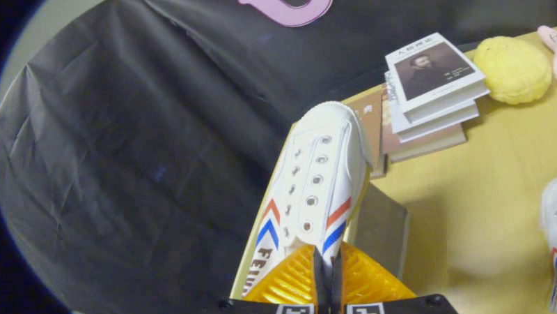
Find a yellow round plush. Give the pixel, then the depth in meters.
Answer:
(512, 70), 0.195 meters

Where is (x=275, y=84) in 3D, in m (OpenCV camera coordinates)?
(-0.024, -0.356, 0.940)

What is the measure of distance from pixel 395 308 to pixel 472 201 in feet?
1.05

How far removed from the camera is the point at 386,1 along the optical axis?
1.563 ft

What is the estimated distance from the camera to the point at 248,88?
3.159 ft

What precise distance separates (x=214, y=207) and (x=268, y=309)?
78.9 centimetres

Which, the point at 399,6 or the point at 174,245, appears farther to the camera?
the point at 174,245

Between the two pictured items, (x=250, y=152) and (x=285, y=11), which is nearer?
(x=285, y=11)

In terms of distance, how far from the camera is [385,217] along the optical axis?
0.27m

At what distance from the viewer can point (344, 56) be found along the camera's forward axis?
2.372 ft

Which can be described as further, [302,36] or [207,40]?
[207,40]

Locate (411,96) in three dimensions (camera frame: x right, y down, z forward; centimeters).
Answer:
(22.5, -12.3, 33.6)

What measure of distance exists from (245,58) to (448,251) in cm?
97.2

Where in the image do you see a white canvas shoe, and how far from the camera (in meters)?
(314, 187), 0.145 meters

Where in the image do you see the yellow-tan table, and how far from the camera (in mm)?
(491, 173), 244 mm

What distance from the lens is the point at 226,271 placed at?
746 mm

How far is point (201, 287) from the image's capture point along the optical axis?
670 millimetres

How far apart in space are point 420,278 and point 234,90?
37.57 inches

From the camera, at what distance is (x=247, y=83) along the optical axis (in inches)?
37.31

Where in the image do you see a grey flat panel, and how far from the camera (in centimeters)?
(381, 229), 25.6 centimeters

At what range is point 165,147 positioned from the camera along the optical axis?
0.76m
